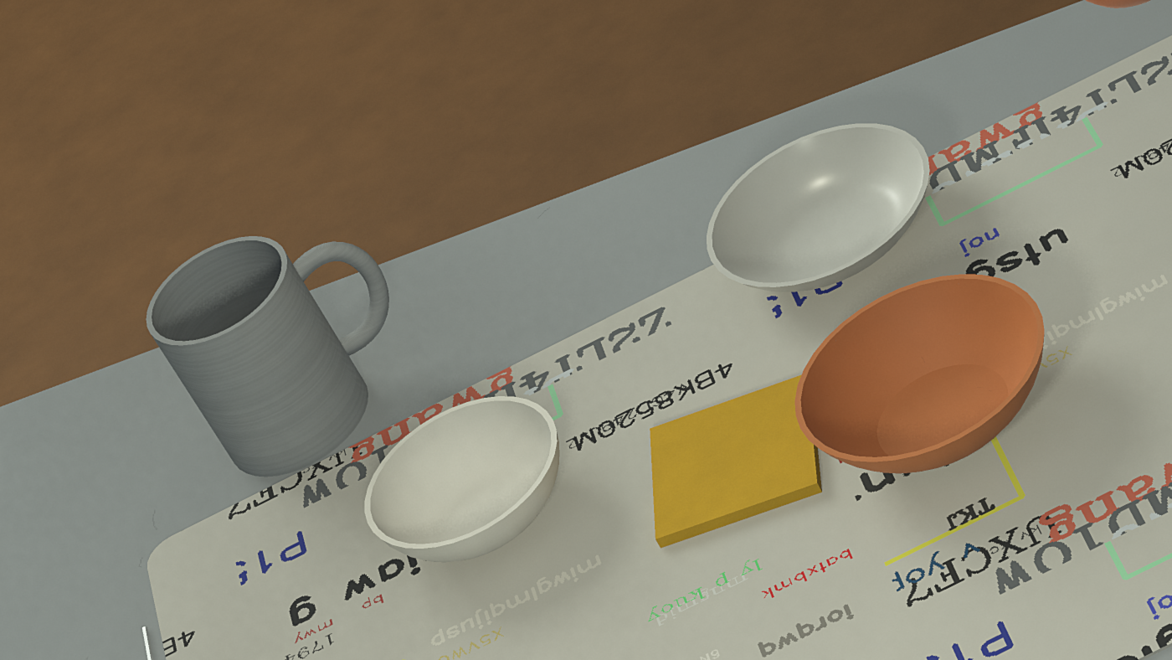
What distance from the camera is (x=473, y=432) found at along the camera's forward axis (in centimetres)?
211.5

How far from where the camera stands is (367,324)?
7.243ft

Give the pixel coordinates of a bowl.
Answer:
[922, 374]

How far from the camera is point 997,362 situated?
2.008 m

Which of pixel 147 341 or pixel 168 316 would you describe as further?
pixel 147 341

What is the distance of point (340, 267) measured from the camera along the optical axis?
3.604 metres

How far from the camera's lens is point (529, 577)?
2045 millimetres

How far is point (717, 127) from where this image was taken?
11.565 ft

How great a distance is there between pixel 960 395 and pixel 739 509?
11.5cm

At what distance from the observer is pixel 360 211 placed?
365.4 cm

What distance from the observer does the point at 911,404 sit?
201.5 cm

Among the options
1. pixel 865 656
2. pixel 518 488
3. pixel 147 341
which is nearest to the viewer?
pixel 865 656

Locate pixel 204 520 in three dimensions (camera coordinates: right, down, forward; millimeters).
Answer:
(-192, 96, 2188)

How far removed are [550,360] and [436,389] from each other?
0.064 metres

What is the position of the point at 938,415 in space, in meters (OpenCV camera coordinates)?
(0.162, 0.040, 2.001)

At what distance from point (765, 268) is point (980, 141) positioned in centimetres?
12.5

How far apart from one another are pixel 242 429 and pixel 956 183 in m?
0.377

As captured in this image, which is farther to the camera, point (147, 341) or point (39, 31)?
point (39, 31)
